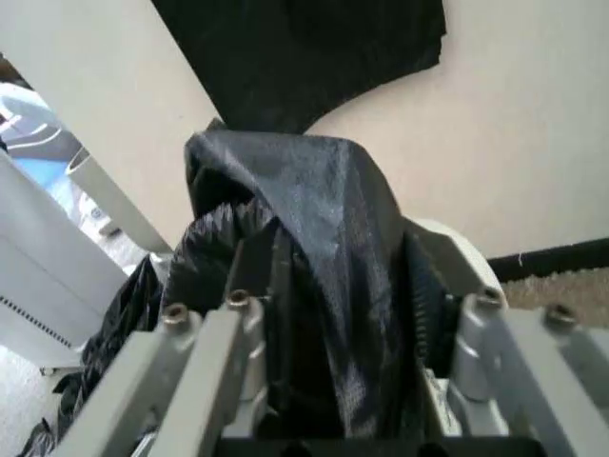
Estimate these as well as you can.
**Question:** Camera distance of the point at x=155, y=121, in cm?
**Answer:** 59.4 centimeters

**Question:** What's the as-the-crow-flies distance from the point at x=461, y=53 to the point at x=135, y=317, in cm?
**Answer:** 115.8 centimeters

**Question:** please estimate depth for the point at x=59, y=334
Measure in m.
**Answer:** 1.098 meters

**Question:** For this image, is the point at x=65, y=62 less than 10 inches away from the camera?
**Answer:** no

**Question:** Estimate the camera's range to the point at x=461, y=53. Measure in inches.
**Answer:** 16.0 inches

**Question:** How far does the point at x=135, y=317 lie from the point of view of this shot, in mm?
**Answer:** 1119 millimeters

